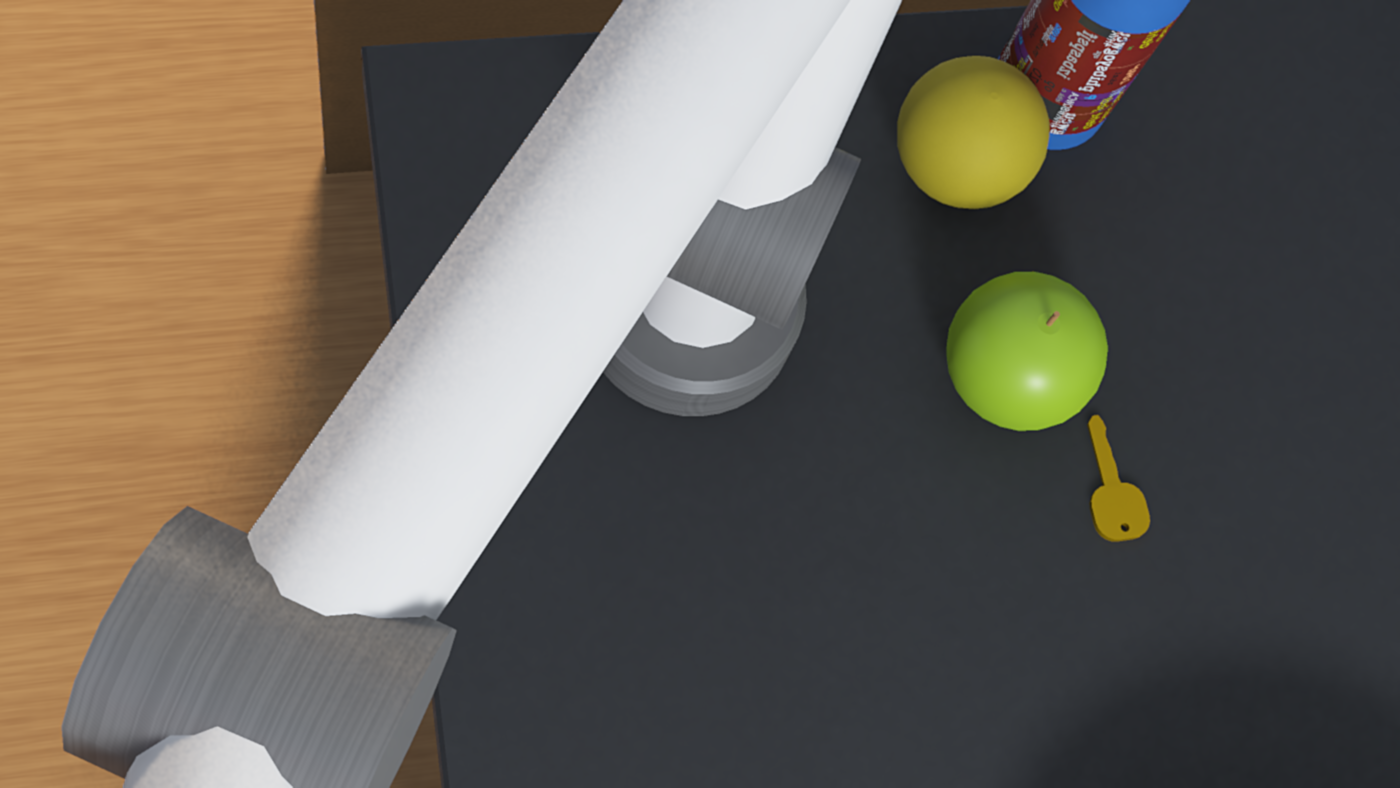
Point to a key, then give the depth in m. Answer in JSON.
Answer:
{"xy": [1114, 494], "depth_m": 0.846}

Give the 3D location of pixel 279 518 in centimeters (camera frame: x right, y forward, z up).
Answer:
(-10.8, 50.5, -3.2)

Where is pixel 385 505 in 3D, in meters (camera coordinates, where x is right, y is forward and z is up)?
(-0.080, 0.500, -0.028)

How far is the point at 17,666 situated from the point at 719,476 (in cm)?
85.7

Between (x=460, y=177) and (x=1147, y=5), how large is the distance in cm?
29.9

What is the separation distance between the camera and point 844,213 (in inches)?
34.57

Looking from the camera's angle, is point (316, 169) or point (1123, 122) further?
point (316, 169)

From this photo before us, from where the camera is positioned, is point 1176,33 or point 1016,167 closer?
point 1016,167

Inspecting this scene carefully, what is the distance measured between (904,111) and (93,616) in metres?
0.903

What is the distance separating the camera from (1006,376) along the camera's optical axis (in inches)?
31.66

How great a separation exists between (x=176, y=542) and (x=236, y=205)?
1.188 m

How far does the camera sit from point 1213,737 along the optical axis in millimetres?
818

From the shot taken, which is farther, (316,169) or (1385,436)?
(316,169)

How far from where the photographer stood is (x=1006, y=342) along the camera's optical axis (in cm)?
80.3

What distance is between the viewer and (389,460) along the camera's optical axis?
50.3 centimetres

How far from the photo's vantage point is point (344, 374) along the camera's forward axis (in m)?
1.600

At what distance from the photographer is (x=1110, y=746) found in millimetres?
810

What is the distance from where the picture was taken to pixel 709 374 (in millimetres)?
804
